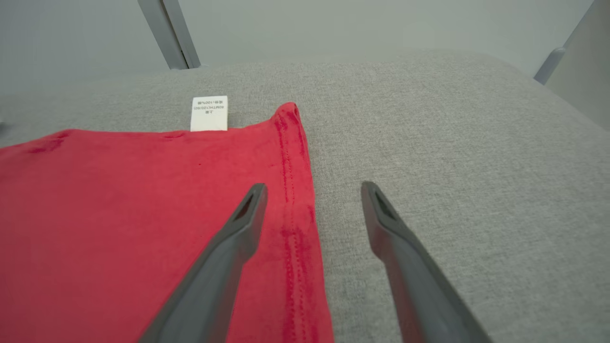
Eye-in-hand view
the care label z distance from camera: 17.7 centimeters
the care label est. width: 2.7 centimeters
